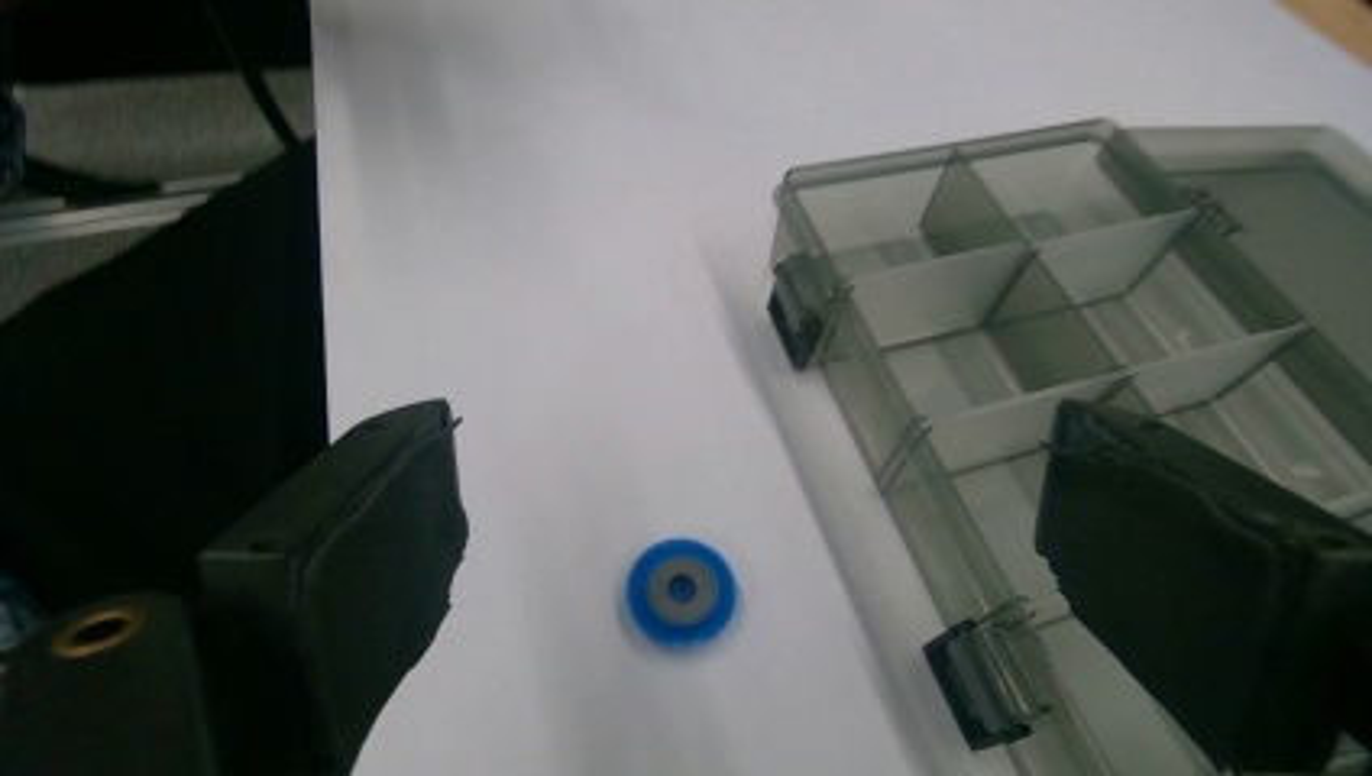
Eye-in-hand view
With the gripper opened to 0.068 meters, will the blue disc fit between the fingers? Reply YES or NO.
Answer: YES.
